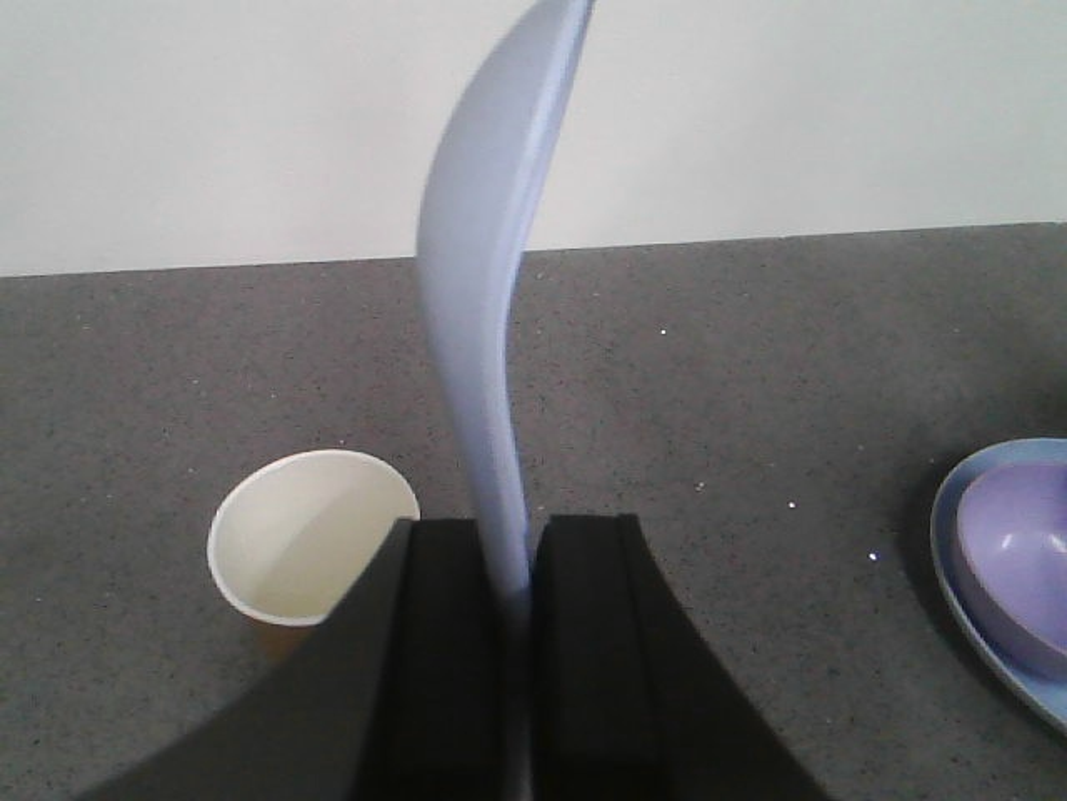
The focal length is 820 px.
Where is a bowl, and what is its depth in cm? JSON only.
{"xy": [1009, 549], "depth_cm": 50.1}
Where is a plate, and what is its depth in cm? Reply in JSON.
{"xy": [1042, 693], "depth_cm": 43.4}
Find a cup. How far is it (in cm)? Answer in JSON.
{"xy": [297, 529], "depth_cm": 40.9}
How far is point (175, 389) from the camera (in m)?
0.59
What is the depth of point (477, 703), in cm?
8.1
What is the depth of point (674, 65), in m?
0.64
